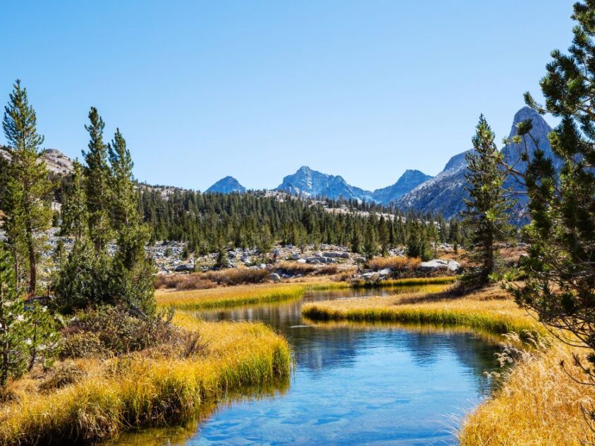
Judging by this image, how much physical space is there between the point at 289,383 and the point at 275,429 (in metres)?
4.89

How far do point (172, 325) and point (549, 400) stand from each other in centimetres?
1641

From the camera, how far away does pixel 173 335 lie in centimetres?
2022

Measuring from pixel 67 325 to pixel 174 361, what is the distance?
24.3ft

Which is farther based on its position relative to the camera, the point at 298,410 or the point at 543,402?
the point at 298,410

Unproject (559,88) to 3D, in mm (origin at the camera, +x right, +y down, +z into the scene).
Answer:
(3796, -1940, 6876)

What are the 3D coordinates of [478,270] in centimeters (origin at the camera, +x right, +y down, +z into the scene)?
(1632, 429, 4283)

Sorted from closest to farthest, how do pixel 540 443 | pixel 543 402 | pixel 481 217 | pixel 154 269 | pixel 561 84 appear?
pixel 561 84, pixel 540 443, pixel 543 402, pixel 154 269, pixel 481 217

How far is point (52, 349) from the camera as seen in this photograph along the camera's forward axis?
15.3m

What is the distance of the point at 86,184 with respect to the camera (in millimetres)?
47448

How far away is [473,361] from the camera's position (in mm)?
20518

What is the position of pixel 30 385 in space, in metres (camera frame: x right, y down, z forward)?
(-8.07, 4.90, 14.20)

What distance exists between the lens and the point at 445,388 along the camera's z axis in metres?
17.1

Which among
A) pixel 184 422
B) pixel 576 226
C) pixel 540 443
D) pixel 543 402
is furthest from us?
pixel 184 422

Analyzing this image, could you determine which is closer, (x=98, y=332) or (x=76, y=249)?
(x=98, y=332)

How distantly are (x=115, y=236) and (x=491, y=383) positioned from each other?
67.8ft

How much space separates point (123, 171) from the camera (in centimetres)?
3044

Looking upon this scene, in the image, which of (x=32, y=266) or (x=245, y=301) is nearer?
(x=32, y=266)

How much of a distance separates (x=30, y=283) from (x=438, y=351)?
108 feet

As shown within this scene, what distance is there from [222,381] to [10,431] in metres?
7.29

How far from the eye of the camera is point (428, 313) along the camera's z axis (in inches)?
1311

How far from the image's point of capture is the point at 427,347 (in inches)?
965

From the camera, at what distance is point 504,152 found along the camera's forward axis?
7.56 m
